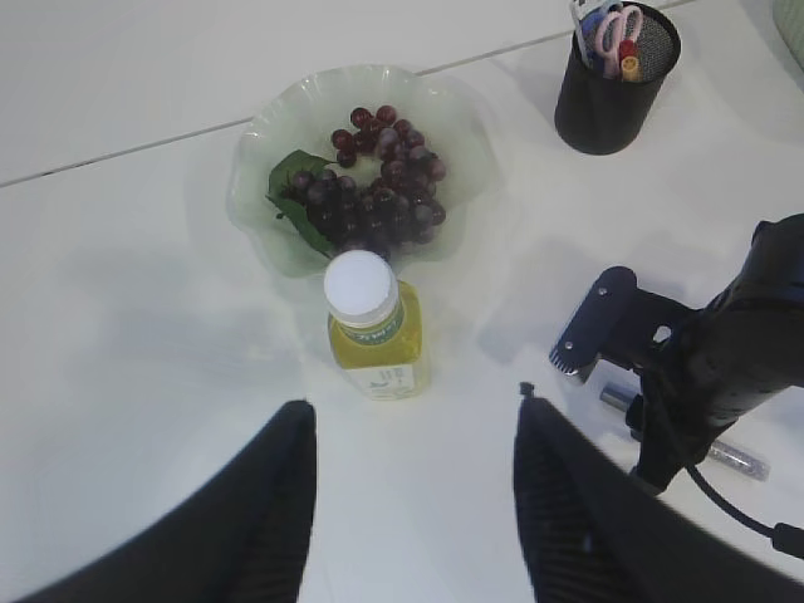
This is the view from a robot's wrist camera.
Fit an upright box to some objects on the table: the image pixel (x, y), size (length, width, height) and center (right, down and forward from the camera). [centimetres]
- yellow bottle with white cap: [374, 324]; [5.7, 4.9, 20.4]; [-1.3, 3.0, 42.5] cm
- pale green bowl: [304, 116]; [23.4, 19.4, 5.3]; [-3.7, -11.6, 56.0] cm

